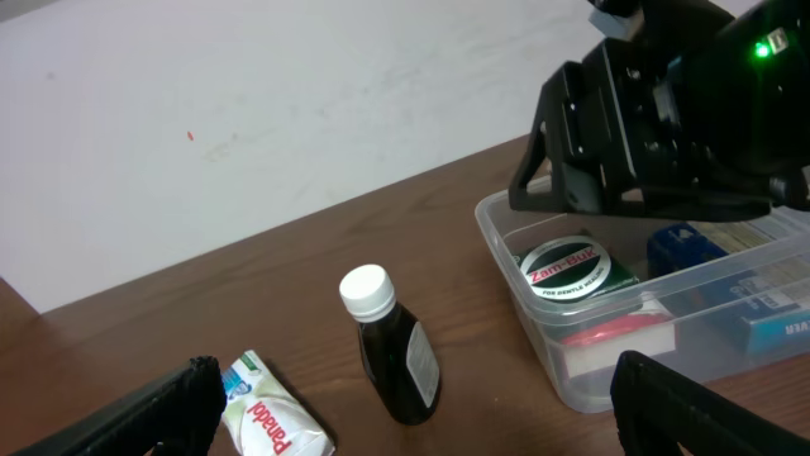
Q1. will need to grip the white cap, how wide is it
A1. About 0.029 m.

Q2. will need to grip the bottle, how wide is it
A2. About 0.043 m.

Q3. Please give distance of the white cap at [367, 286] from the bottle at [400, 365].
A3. About 0.056 m.

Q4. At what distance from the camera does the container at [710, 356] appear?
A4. About 0.227 m.

